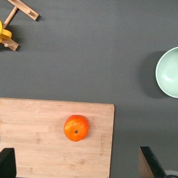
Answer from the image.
To fit around the orange seen at (76, 128), the fingers should spread 2.6 inches.
The orange seen at (76, 128) sits 21.8 inches from the camera.
